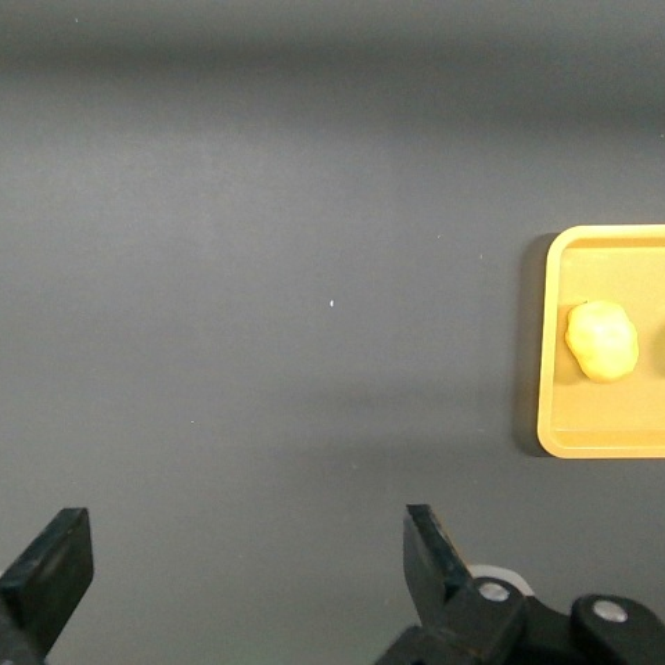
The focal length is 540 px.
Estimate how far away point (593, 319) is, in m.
0.567
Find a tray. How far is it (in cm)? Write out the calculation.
Position in the image: (658, 269)
Edges: (629, 226), (629, 456)
Size in the image = 456 - 226 = 230 px
Physical size ≈ 26.4 cm
Distance from the camera = focal length · physical size / size in the image = 540 · 26.4 / 230 = 62.0 cm
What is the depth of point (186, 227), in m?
0.619
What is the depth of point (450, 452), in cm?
65.0
